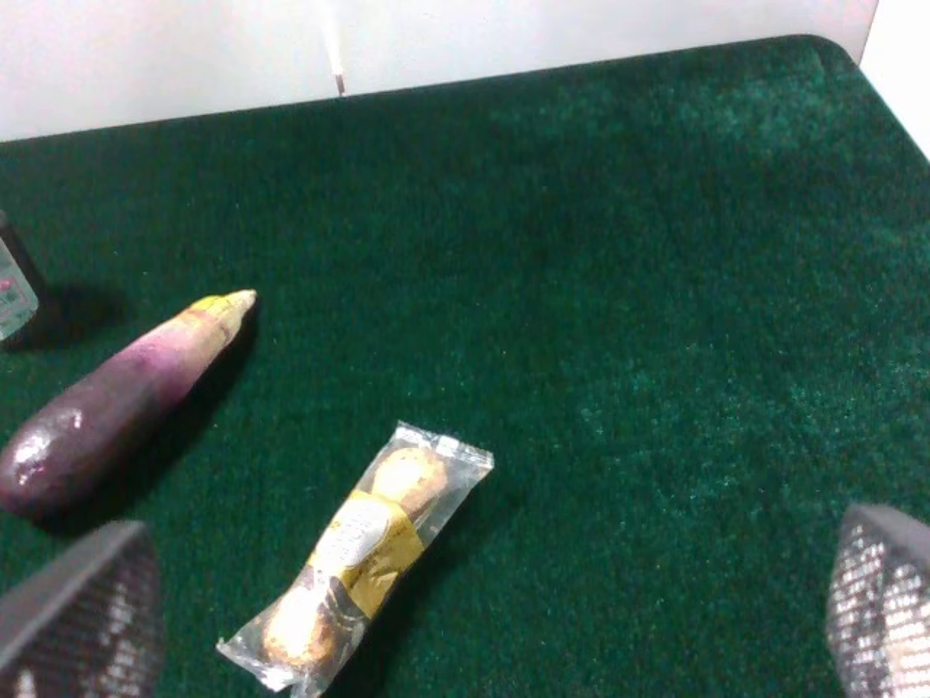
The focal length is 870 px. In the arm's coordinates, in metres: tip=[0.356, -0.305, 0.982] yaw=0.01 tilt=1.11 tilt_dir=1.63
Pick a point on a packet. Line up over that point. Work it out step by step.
Packet: pixel (298, 643)
Where the gripper would land: below the image
Offset right in the image ≈ -0.092 m
Offset up in the image ≈ 0.092 m
Image right, in the arm's axes = (cos(yaw), sin(yaw)) = (cos(0.01), sin(0.01)) = (1.000, 0.010)
Image up, in the arm's axes = (-sin(yaw), cos(yaw)) = (-0.010, 1.000)
Move = offset right · image right + offset up · image up = -0.092 · (1.000, 0.010) + 0.092 · (-0.010, 1.000) = (-0.093, 0.091) m
New position = tip + move = (0.356, -0.305) + (-0.093, 0.091) = (0.263, -0.214) m
Length of the move = √((-0.093)² + 0.091²) = 0.130 m
Already lined up (within 0.02 m)? 0.130 ≥ 0.02, so no
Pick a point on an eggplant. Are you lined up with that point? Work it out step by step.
Eggplant: pixel (69, 444)
Where the gripper would land: below the image
Offset right in the image ≈ -0.214 m
Offset up in the image ≈ 0.192 m
Image right, in the arm's axes = (cos(yaw), sin(yaw)) = (cos(0.01), sin(0.01)) = (1.000, 0.010)
Image up, in the arm's axes = (-sin(yaw), cos(yaw)) = (-0.010, 1.000)
Move = offset right · image right + offset up · image up = -0.214 · (1.000, 0.010) + 0.192 · (-0.010, 1.000) = (-0.216, 0.190) m
New position = tip + move = (0.356, -0.305) + (-0.216, 0.190) = (0.140, -0.115) m
Length of the move = √((-0.216)² + 0.190²) = 0.288 m
Lined up (within 0.02 m)? 0.288 ≥ 0.02, so no
